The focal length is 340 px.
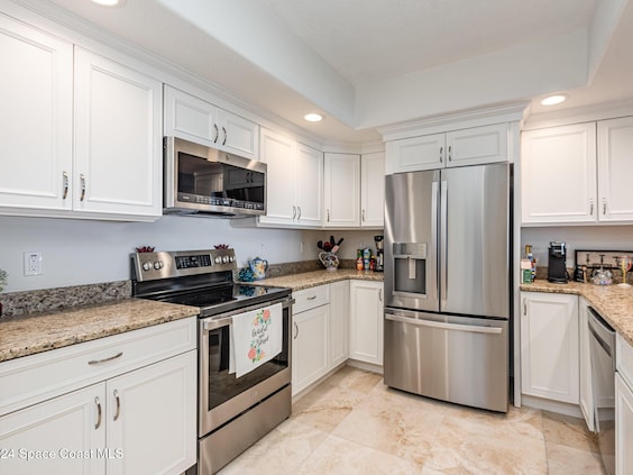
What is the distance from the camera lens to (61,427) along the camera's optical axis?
1.27 meters

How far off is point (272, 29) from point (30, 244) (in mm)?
1728

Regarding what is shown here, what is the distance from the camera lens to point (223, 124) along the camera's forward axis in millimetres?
2318

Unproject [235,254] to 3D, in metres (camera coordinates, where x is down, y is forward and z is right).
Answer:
(0.14, 2.79, -0.65)

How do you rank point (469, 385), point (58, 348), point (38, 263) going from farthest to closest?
point (469, 385), point (38, 263), point (58, 348)

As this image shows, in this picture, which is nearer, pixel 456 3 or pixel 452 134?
pixel 456 3

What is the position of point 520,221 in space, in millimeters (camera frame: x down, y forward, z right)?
(-114, 2416, 1484)

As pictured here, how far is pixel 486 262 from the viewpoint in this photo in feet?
7.79

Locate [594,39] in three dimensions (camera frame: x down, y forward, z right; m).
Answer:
(-1.15, 1.92, 1.62)

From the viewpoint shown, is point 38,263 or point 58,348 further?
point 38,263

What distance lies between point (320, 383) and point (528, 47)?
9.85ft

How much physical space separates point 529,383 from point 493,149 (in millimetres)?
1722

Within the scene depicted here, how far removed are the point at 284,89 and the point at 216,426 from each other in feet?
6.67

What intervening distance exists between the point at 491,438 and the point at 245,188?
228cm

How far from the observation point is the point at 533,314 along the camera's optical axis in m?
2.36

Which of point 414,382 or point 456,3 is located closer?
point 456,3

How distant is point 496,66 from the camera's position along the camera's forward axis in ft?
7.87

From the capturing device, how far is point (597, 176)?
7.84 feet

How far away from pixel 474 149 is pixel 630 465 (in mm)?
2002

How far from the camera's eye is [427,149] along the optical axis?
2733 mm

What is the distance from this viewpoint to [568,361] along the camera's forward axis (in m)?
2.27

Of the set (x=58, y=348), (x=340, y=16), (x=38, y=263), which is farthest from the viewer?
(x=340, y=16)

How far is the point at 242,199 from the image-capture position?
2.40 metres
